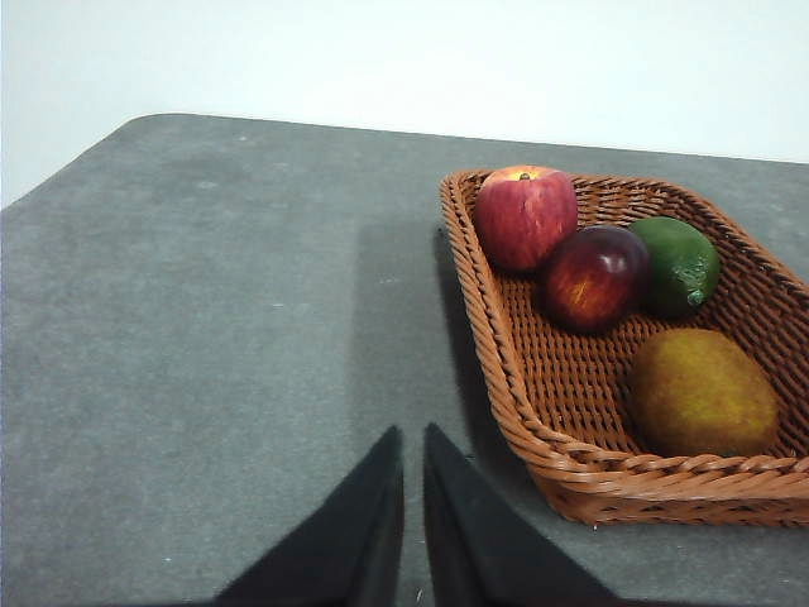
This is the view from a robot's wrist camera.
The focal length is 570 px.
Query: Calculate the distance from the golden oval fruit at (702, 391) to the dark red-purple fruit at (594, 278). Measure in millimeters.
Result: Estimated: 92 millimeters.
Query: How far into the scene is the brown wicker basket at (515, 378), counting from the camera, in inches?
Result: Roughly 8.9 inches.
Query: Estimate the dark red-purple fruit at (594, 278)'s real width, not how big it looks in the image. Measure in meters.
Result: Somewhere near 0.067 meters.
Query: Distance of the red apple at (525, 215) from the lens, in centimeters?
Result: 36.4 centimeters.
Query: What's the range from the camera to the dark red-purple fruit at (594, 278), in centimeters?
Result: It's 32.1 centimeters away.
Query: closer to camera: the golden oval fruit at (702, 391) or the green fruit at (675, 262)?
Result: That would be the golden oval fruit.
